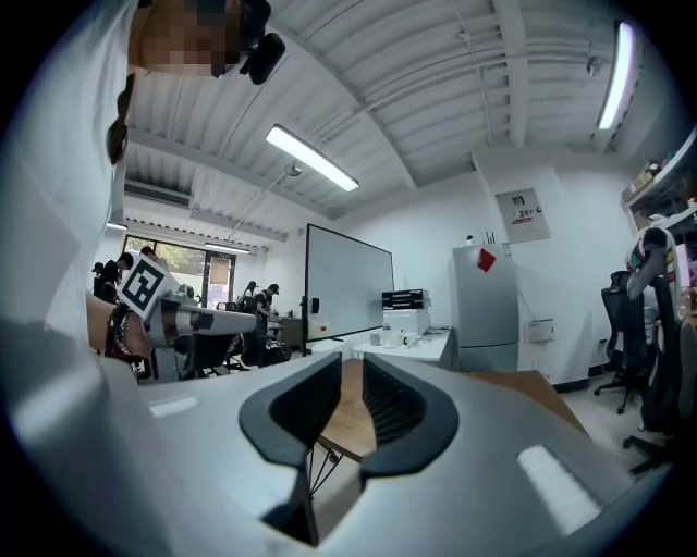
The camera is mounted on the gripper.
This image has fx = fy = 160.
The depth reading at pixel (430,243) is 2.01 m.
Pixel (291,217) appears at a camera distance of 3.36 m.
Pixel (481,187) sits 1.62 m from the camera.
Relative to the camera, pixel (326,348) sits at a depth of 2.22 m.
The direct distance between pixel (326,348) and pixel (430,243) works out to 2.05 m.
